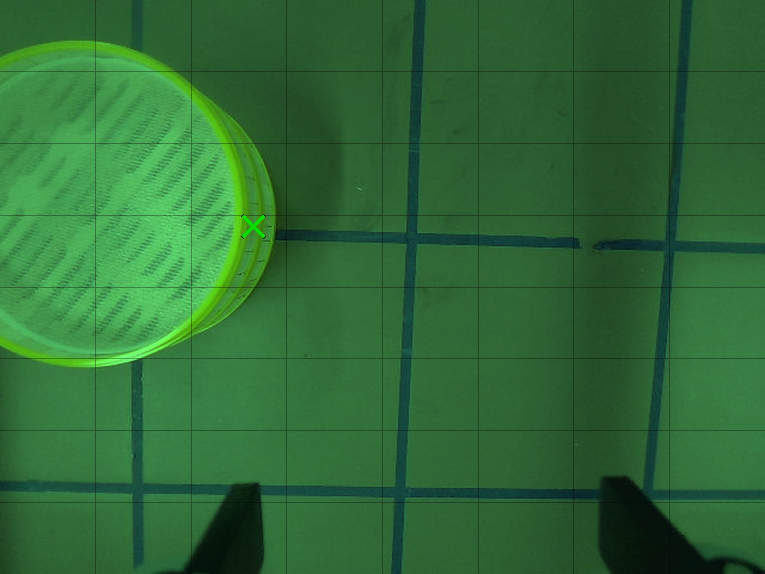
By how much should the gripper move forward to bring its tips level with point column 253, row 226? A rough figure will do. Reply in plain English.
The axial distance from the jaws to point column 253, row 226 is 250 mm.
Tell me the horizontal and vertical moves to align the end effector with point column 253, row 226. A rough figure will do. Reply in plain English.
To line the gripper up with point column 253, row 226, it should move 108 mm left and 80 mm up.
